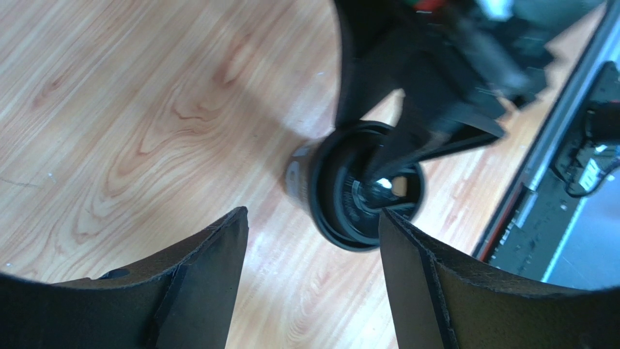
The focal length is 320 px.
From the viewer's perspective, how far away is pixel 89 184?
8.89 inches

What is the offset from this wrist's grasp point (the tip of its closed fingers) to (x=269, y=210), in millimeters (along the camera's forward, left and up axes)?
(135, 40, -10)

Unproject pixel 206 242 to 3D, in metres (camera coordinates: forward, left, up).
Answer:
(0.098, 0.034, -0.020)

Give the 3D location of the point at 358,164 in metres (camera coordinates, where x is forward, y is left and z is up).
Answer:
(0.190, -0.027, 0.008)

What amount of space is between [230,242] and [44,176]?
18.6cm

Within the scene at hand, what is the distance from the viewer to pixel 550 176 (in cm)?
45.0

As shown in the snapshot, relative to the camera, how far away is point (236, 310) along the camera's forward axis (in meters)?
0.282

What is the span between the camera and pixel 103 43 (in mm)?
220

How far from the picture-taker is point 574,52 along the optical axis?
0.449 m

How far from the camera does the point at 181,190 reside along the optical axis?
0.252m

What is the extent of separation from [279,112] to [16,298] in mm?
252

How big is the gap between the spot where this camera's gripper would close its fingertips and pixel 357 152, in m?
0.058

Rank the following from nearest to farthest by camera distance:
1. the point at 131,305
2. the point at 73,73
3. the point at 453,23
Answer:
the point at 131,305, the point at 453,23, the point at 73,73

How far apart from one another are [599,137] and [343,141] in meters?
0.469

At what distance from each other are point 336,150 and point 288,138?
10.0 centimetres

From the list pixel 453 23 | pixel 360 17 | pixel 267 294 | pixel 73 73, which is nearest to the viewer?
pixel 453 23

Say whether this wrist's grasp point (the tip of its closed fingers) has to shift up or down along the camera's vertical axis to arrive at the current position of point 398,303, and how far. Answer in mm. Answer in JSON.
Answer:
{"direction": "down", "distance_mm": 26}

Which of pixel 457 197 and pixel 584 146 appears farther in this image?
pixel 584 146

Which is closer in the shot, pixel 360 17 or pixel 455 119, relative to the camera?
pixel 455 119

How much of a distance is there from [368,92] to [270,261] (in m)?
0.183

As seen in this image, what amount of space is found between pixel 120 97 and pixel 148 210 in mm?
86

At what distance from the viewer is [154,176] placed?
24.2 cm

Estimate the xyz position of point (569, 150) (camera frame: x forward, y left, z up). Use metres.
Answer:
(0.455, -0.374, 0.039)

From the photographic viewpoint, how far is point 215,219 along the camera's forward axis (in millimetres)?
265

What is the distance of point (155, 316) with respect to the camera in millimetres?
63

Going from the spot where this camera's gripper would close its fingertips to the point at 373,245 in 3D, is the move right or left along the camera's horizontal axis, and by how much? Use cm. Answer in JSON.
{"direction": "right", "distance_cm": 4.0}

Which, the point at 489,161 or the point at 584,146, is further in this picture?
the point at 584,146
